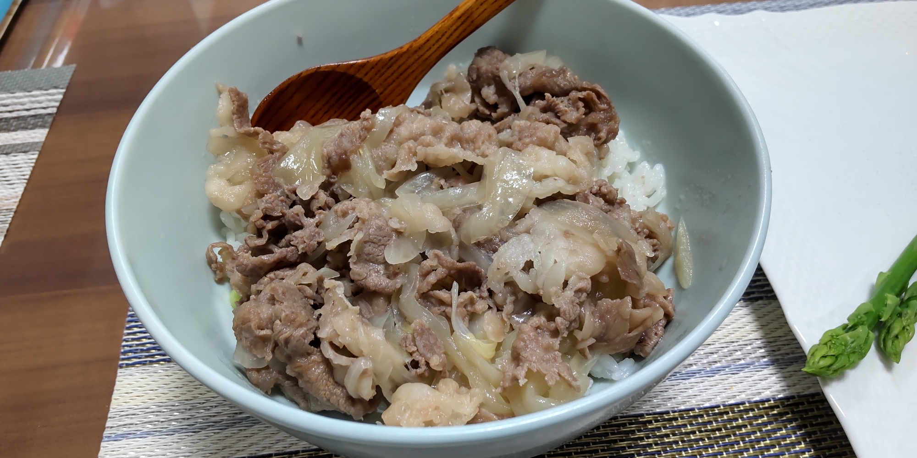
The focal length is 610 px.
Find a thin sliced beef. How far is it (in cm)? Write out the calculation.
Position in the image: (543, 97)
Edge pixels: (467, 75), (620, 122)
Apparent span = sqrt((620 - 467)^2 + (122 - 75)^2) = 160 px
Real span: about 4.6 cm
Depth = focal length * real span / apparent span = 610 * 4.6 / 160 = 17.5 cm
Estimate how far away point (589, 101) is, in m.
0.175
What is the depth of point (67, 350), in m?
0.179
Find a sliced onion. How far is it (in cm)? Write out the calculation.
Position in the image: (587, 221)
Edge pixels: (539, 205), (636, 240)
Apparent span = sqrt((636 - 539)^2 + (240 - 205)^2) = 103 px
Real span: about 2.5 cm
Depth = focal length * real span / apparent span = 610 * 2.5 / 103 = 14.8 cm
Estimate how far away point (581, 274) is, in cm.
13.8
